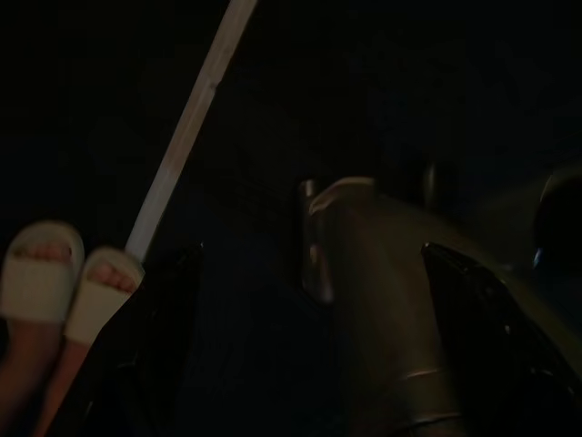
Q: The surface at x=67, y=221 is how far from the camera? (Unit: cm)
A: From the viewpoint of this photo, the surface at x=67, y=221 is 57.1 centimetres away.
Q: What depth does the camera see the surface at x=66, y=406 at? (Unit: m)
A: The camera sees the surface at x=66, y=406 at a depth of 0.061 metres.
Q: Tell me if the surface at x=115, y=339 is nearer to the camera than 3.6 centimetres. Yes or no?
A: No
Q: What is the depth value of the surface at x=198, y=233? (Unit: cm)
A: From the viewpoint of this photo, the surface at x=198, y=233 is 61.7 centimetres away.
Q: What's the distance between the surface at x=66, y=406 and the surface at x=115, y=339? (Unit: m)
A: In the real scene, the surface at x=66, y=406 and the surface at x=115, y=339 are separated by 0.013 metres, point to point.
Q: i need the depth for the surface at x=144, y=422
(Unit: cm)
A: From where the picture was taken, the surface at x=144, y=422 is about 6.9 centimetres away.
